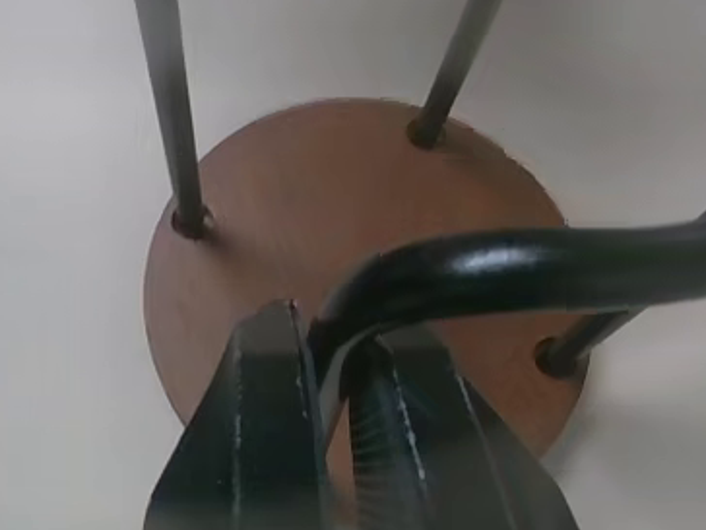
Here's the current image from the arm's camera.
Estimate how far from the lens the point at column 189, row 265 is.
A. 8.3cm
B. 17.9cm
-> B
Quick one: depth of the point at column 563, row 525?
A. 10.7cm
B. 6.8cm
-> B
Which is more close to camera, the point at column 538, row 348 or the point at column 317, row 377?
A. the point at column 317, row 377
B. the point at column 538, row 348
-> A
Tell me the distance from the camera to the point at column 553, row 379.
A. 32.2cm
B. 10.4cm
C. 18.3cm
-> C
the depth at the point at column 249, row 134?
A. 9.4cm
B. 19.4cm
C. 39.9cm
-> B
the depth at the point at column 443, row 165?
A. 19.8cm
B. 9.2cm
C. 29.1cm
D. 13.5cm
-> A
